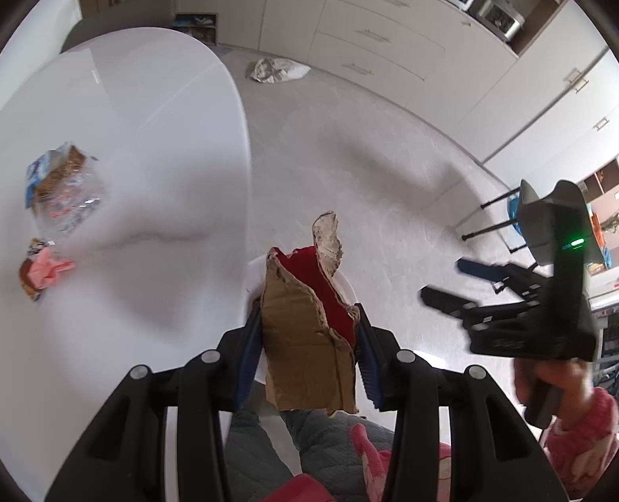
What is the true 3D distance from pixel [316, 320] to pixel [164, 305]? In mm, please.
about 148 mm
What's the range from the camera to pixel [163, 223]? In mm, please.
about 193 mm
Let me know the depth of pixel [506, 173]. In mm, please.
about 1429 mm
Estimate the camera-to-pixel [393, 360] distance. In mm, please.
about 70 mm
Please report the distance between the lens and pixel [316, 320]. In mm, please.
about 93 mm
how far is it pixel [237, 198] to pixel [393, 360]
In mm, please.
about 193 mm
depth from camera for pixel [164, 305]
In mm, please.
about 174 mm
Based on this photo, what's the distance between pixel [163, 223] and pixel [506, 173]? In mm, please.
about 2210 mm
